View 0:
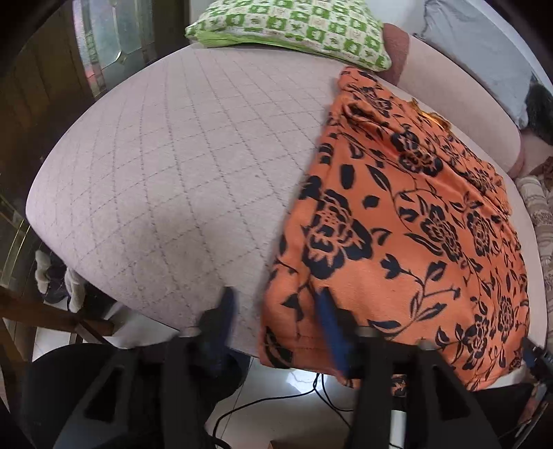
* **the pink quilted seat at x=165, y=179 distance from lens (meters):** 0.175
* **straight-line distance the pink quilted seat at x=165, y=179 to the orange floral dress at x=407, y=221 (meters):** 0.232
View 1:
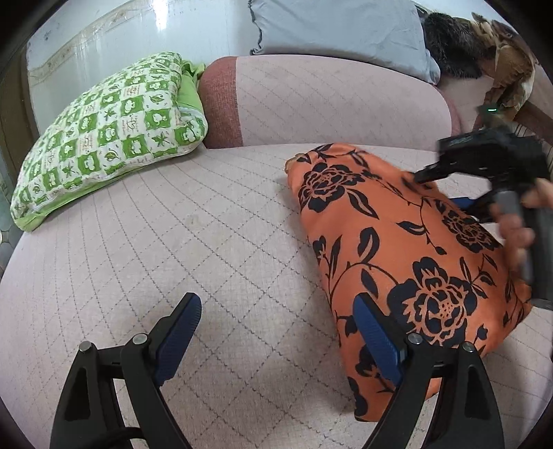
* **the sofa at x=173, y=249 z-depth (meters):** 0.210
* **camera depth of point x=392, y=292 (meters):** 0.108
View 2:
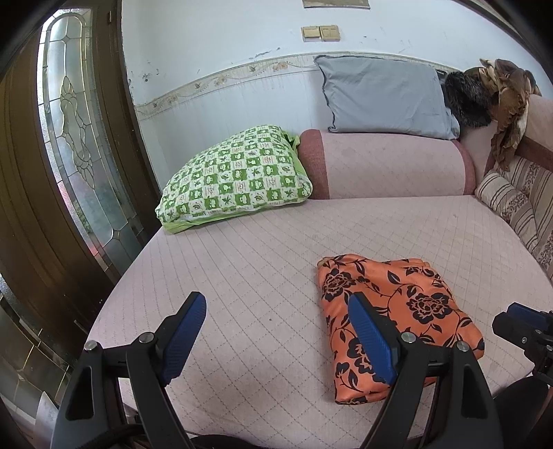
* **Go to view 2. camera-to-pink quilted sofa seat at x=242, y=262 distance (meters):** 0.507
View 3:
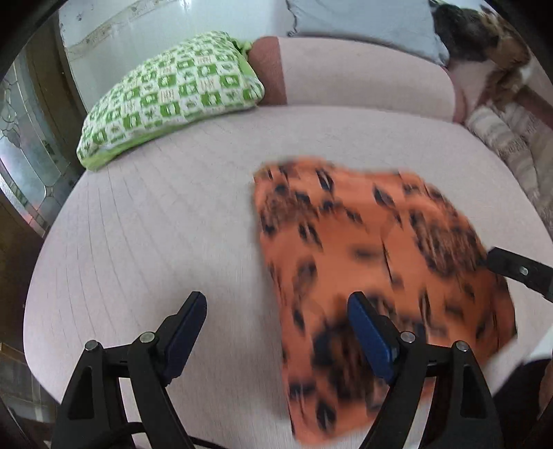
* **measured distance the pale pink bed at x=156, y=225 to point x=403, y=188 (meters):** 0.316
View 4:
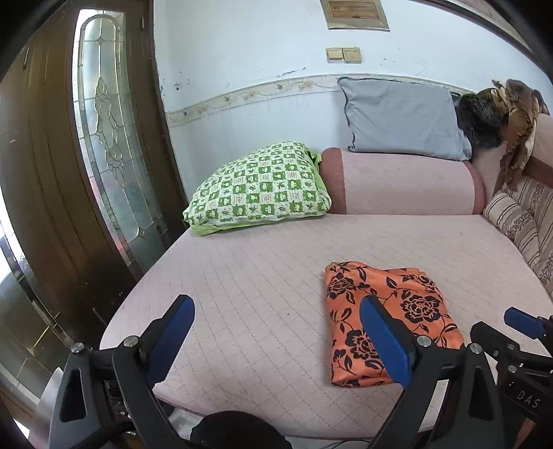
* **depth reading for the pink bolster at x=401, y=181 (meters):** 0.702
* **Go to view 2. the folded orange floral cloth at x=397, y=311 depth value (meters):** 0.268
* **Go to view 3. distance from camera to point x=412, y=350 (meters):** 0.061
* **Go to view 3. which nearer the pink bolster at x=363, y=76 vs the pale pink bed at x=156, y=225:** pale pink bed
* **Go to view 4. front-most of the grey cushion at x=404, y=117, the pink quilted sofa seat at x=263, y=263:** pink quilted sofa seat
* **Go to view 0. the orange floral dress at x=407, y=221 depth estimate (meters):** 0.175
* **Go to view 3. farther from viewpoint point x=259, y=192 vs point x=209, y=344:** point x=259, y=192
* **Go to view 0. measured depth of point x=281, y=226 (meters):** 0.168
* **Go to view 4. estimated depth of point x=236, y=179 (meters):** 0.735
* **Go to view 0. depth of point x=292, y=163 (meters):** 0.198
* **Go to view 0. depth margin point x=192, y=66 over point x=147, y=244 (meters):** 0.146
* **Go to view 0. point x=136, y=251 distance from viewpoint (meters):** 0.149
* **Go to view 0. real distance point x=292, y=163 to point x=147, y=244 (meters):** 0.152
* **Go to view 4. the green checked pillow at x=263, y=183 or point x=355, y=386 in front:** point x=355, y=386
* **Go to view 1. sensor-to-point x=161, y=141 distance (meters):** 0.288
